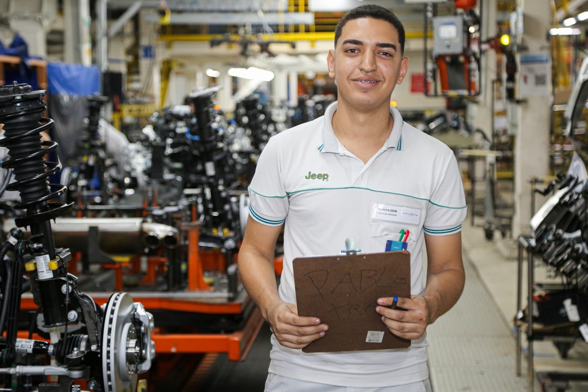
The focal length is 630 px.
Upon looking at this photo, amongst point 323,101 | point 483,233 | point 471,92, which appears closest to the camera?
point 471,92

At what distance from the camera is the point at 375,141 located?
6.28 ft

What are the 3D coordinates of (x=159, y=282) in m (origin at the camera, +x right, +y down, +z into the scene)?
(-1.02, 0.65, 4.75)

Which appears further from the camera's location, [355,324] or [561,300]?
[561,300]

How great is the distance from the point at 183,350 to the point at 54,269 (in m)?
1.50

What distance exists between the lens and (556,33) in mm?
6277

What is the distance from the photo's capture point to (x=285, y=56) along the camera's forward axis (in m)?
20.1

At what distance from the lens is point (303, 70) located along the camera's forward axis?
22578 mm

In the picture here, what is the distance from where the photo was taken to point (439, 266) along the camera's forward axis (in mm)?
1906

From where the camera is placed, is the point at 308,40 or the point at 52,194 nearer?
the point at 52,194

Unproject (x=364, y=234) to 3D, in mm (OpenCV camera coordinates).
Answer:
(203, 111, 1807)

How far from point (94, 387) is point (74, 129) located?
9.37 meters

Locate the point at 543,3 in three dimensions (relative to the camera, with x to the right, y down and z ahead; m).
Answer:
(2.90, -2.25, 7.34)

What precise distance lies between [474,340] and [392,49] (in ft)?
11.7

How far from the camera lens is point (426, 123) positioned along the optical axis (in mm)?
11539

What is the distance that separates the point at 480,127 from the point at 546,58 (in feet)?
15.8

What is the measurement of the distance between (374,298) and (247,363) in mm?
3116

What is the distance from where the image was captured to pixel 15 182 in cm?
230

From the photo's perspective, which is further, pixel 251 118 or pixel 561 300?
pixel 251 118

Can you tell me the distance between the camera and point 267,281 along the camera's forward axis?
1880 millimetres

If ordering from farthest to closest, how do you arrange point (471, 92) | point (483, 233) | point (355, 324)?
point (483, 233) → point (471, 92) → point (355, 324)

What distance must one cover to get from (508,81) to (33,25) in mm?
8764

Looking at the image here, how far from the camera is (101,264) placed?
4.26m
